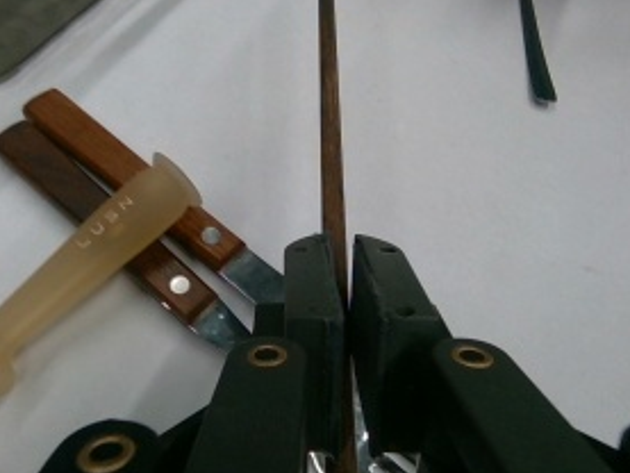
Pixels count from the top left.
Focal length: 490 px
Q: I want to know how far point (597,371) is from the camera.
A: 16.2 centimeters.
Q: I want to know how far the chopstick at (333,144) is from the camera.
A: 11.2 centimeters.
Q: I want to know how far point (592,87) is from the camera.
A: 23.8 centimeters.
Q: I want to know how far point (492,260) is from the camera.
A: 17.9 centimeters.
Q: I want to know how far point (280,128) is from the camera.
A: 19.7 centimeters.
Q: I want to know how far point (5,308) is from the camera.
A: 12.8 centimeters.
